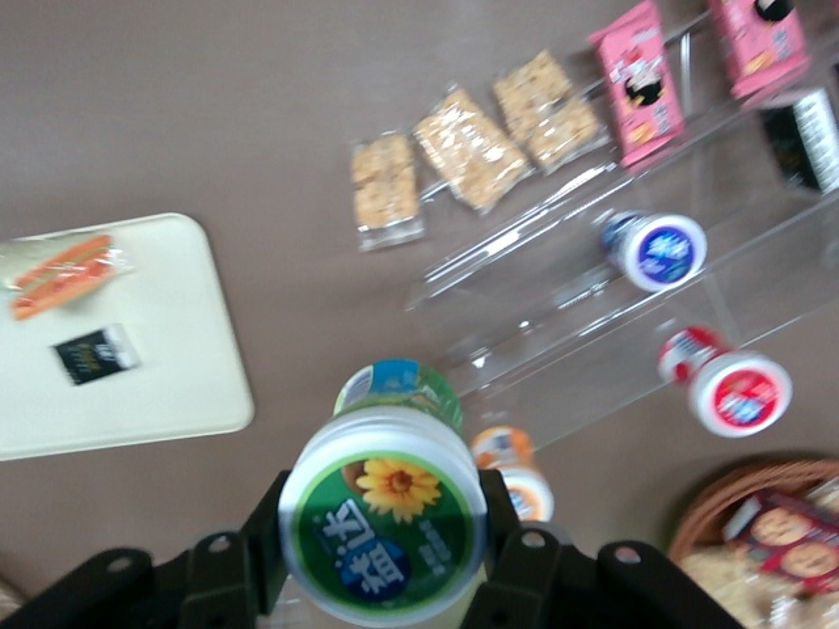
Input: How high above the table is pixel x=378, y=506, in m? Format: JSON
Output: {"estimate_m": 0.436}
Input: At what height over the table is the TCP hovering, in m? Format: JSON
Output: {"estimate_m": 0.410}
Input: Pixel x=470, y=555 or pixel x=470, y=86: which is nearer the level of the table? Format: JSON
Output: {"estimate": "pixel x=470, y=86"}
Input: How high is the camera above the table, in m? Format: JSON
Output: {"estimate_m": 0.544}
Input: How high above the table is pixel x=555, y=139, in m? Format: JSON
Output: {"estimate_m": 0.056}
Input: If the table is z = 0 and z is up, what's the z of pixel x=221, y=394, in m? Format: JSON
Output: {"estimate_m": 0.000}
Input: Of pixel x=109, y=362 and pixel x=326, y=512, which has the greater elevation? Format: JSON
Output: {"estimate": "pixel x=326, y=512"}
